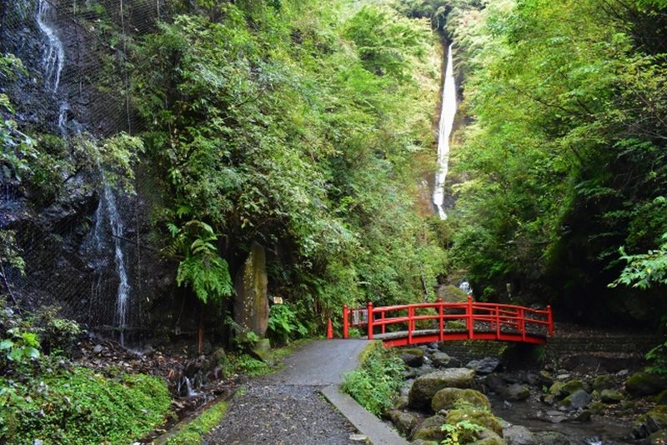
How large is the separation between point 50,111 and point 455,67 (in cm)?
3387

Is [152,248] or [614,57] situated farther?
[614,57]

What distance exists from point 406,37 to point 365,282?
36.8 feet

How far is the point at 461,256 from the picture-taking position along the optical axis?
20.1 metres

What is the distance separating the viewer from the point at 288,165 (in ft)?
30.6

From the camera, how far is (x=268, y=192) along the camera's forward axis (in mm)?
8875

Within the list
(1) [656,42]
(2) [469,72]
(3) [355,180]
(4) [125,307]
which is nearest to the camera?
(4) [125,307]

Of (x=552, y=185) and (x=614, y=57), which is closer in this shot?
(x=614, y=57)

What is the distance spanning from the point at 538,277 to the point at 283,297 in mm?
10561

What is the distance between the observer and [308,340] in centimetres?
1146

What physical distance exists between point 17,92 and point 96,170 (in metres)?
1.51

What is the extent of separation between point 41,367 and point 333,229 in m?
6.22

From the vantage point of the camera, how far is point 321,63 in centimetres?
1552

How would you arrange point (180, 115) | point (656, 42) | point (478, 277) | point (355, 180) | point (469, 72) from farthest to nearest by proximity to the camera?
point (469, 72) > point (478, 277) > point (355, 180) > point (656, 42) > point (180, 115)

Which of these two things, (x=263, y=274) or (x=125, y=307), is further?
(x=263, y=274)

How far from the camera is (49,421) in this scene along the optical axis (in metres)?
4.19

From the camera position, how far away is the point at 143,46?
30.4 ft

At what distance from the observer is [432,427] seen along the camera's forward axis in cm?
687

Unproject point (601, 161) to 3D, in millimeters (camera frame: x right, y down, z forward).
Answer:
(7140, -1632, 12359)

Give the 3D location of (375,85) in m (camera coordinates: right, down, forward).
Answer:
(1.47, -4.80, 16.25)

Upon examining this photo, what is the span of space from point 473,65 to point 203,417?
25989mm

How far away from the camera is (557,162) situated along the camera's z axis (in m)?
13.1

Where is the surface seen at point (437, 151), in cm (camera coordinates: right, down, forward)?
(710, -488, 3173)
